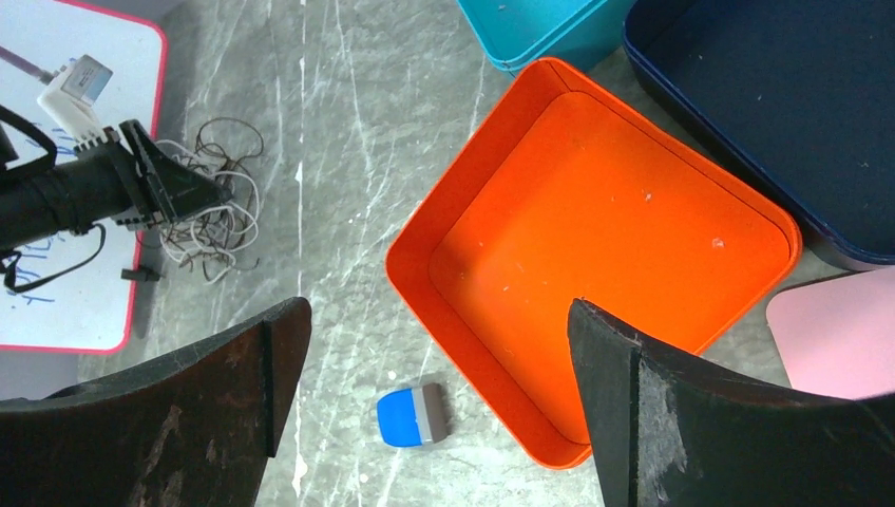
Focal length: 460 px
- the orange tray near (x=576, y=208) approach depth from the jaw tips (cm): 14.4
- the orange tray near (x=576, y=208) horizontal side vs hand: right
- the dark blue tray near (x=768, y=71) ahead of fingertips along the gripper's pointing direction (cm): 16.9
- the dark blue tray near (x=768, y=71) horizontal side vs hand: right
